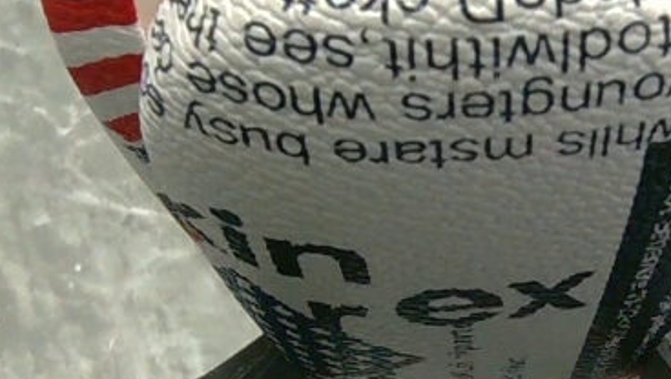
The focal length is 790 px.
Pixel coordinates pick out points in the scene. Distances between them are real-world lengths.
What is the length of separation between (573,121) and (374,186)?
1.8cm

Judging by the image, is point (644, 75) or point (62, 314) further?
point (62, 314)

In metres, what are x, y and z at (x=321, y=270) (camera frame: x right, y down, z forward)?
(-0.001, 0.008, 0.082)

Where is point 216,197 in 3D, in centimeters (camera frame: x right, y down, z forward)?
(-1.0, 0.1, 7.7)

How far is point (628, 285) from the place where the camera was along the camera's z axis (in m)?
0.08

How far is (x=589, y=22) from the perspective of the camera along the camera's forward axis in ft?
0.19

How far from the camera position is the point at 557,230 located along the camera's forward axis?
0.241 ft

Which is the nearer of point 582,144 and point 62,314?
point 582,144

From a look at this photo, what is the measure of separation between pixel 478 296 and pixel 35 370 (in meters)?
0.36

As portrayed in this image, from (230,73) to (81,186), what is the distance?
0.43m

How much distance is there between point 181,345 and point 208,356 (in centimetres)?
1.5

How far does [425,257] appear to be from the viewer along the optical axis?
78 millimetres

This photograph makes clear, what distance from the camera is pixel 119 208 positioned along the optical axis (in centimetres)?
47.3

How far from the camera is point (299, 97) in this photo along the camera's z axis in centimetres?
6.5

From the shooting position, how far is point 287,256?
81 mm

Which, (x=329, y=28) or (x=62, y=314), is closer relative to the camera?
(x=329, y=28)

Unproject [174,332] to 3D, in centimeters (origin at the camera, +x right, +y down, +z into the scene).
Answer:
(-8.0, 7.4, 43.1)

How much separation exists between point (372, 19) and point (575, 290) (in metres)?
0.04

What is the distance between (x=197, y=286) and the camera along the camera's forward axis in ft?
1.48

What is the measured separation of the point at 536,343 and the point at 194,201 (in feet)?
0.14

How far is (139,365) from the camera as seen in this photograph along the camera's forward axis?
41.5 centimetres
